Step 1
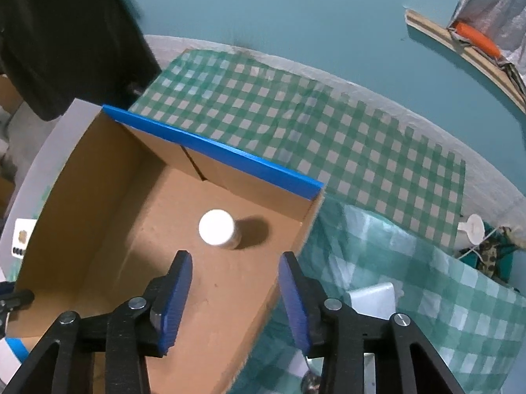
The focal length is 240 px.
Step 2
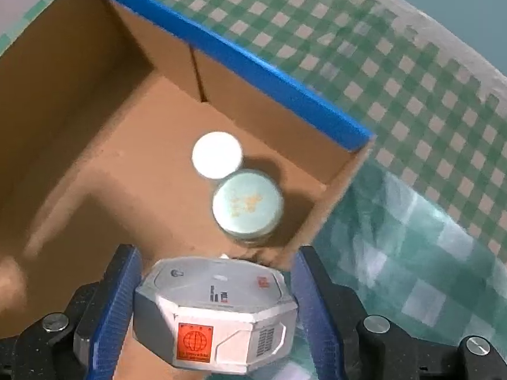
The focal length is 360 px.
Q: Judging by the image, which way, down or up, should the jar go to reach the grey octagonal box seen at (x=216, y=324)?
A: Down.
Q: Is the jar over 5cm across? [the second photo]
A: No.
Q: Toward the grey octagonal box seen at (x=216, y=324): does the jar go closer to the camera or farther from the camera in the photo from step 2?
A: Closer.
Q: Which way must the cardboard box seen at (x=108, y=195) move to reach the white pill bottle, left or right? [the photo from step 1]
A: Right.
